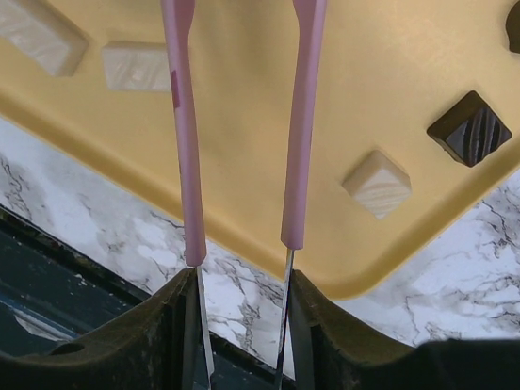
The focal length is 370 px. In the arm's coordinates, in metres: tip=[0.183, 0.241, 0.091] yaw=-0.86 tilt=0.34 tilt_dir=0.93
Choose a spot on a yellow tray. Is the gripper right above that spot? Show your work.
Yellow tray: at (401, 60)
Where the gripper would land: (257, 196)
Offset right in the image ~ 0.068 m
Offset up in the image ~ 0.072 m
Image right, in the arm's axes = (cos(yaw), sin(yaw)) = (cos(-0.86), sin(-0.86)) = (0.652, -0.758)
Image up, in the arm's axes = (-sin(yaw), cos(yaw)) = (0.758, 0.652)
Move = offset right * image right + offset up * image up = 0.068 * (0.652, -0.758) + 0.072 * (0.758, 0.652) = (0.099, -0.005) m
Goal = tip + move = (0.183, 0.241) + (0.099, -0.005) = (0.282, 0.236) m
Distance to move = sqrt(0.099**2 + (-0.005)**2) = 0.099 m
Lined up (within 0.02 m)? 0.099 >= 0.02, so no
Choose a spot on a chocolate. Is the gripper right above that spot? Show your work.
Chocolate: at (471, 132)
Where the gripper would land: (257, 196)
Offset right in the image ~ 0.102 m
Offset up in the image ~ 0.043 m
Image right, in the arm's axes = (cos(yaw), sin(yaw)) = (cos(-0.86), sin(-0.86)) = (0.652, -0.758)
Image up, in the arm's axes = (-sin(yaw), cos(yaw)) = (0.758, 0.652)
Move = offset right * image right + offset up * image up = 0.102 * (0.652, -0.758) + 0.043 * (0.758, 0.652) = (0.099, -0.049) m
Goal = tip + move = (0.183, 0.241) + (0.099, -0.049) = (0.282, 0.192) m
Distance to move = sqrt(0.099**2 + (-0.049)**2) = 0.110 m
Lined up (within 0.02 m)? 0.110 >= 0.02, so no
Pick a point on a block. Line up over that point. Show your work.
Block: at (379, 184)
Where the gripper would land: (257, 196)
Offset right in the image ~ 0.063 m
Offset up in the image ~ 0.015 m
Image right, in the arm's axes = (cos(yaw), sin(yaw)) = (cos(-0.86), sin(-0.86)) = (0.652, -0.758)
Image up, in the arm's axes = (-sin(yaw), cos(yaw)) = (0.758, 0.652)
Move = offset right * image right + offset up * image up = 0.063 * (0.652, -0.758) + 0.015 * (0.758, 0.652) = (0.052, -0.038) m
Goal = tip + move = (0.183, 0.241) + (0.052, -0.038) = (0.235, 0.203) m
Distance to move = sqrt(0.052**2 + (-0.038)**2) = 0.064 m
Lined up already (within 0.02 m)? 0.064 >= 0.02, so no
